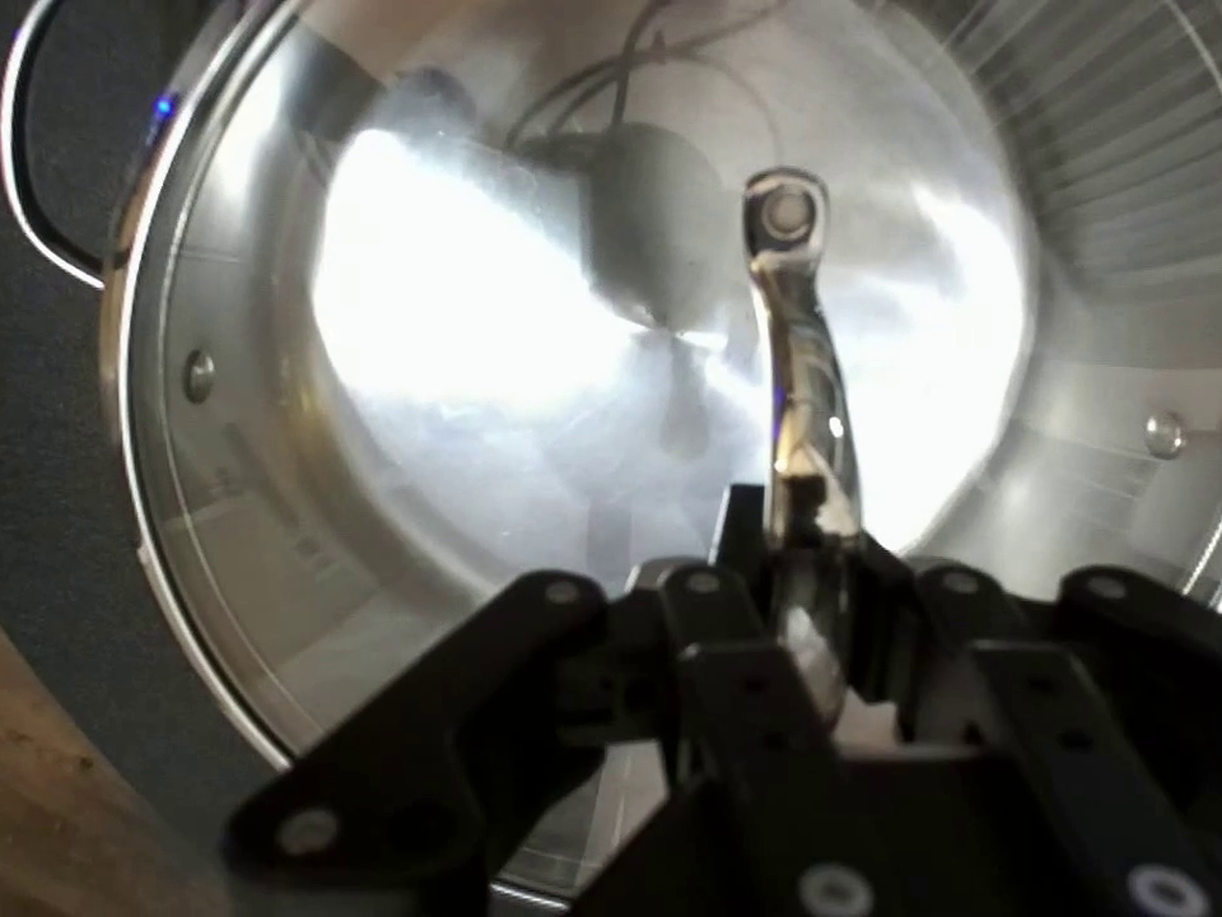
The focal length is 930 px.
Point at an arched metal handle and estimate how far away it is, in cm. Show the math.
Location: (811, 494)
Edge pixels: (771, 447), (852, 439)
Span in the image = √((852 - 771)² + (447 - 439)²) = 81 px
Actual span ≈ 1.3 cm
Distance = focal length · actual span / span in the image = 930 · 1.3 / 81 = 14.9 cm
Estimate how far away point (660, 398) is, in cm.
31.7
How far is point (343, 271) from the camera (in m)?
0.286
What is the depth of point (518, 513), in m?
0.326
